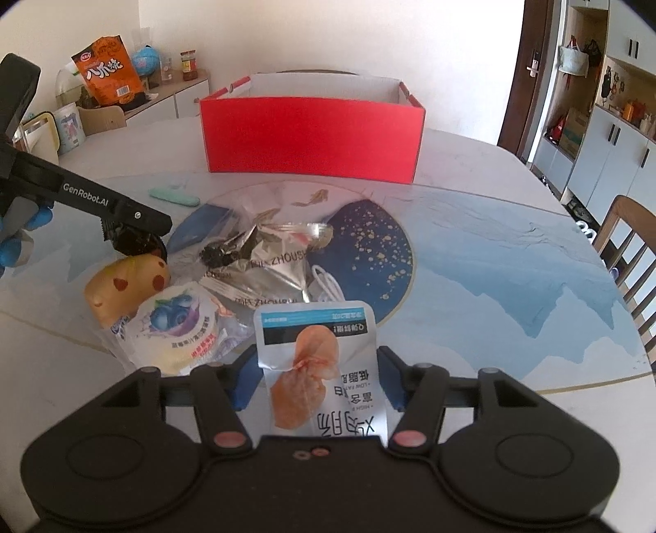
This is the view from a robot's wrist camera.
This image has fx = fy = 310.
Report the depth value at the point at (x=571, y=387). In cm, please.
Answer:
17.7
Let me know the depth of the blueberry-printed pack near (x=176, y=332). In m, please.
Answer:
0.165
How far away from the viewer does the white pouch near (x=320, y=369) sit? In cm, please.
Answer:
13.6
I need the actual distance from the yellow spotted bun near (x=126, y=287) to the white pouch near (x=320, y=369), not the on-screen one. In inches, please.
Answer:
6.1
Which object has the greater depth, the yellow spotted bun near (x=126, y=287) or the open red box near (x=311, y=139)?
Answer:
open red box
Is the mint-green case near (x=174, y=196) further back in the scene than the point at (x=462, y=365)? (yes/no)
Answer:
Yes
